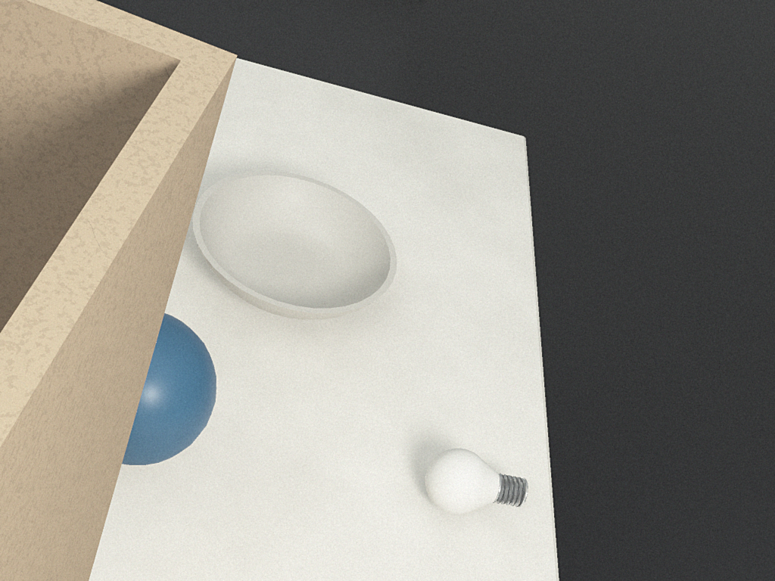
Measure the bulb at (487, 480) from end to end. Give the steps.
True size ≈ 4.0 cm
Opposite edges: (425, 480), (526, 480)
Size in pixels = 526 - 425 = 101 px
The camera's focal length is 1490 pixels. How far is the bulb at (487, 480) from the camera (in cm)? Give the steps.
Distance from the camera = focal length × true size / size in pixels = 1490 × 4.0 / 101 = 59.0 cm
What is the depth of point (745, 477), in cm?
175.0
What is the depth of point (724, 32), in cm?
257.7
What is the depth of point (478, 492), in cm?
56.8
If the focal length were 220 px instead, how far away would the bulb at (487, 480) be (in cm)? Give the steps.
Distance from the camera = focal length × true size / size in pixels = 220 × 4.0 / 101 = 8.7 cm
